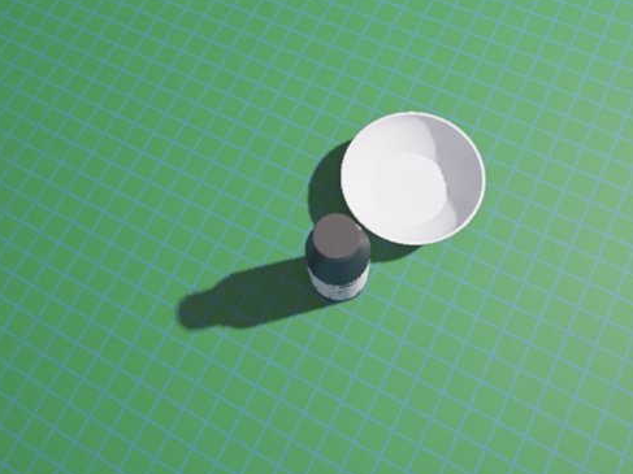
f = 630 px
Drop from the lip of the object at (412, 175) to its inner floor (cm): 3.1cm
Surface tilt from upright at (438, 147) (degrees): 43 deg
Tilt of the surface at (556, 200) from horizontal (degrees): 0 deg
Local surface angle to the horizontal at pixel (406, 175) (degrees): 0 deg
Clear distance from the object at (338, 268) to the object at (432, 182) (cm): 1.6cm
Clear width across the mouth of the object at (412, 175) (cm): 11.2cm
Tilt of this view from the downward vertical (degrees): 15 deg
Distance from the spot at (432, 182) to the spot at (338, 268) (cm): 16.2cm
